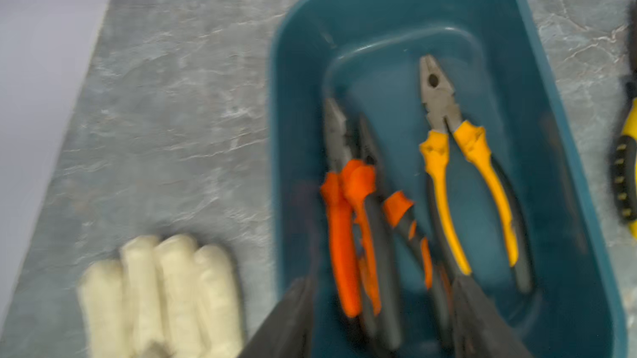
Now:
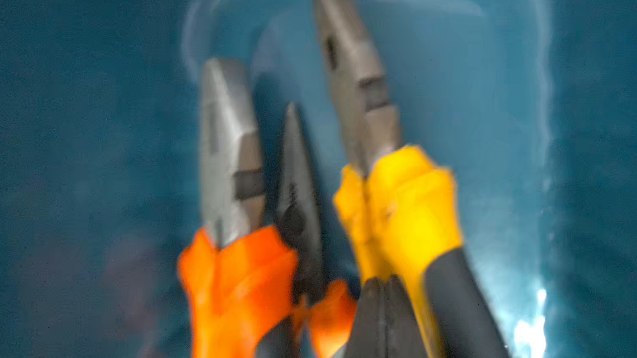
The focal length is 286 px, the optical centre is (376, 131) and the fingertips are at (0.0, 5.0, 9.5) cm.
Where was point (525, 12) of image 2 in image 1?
[472, 50]
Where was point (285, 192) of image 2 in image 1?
[363, 150]
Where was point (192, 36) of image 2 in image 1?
[323, 90]
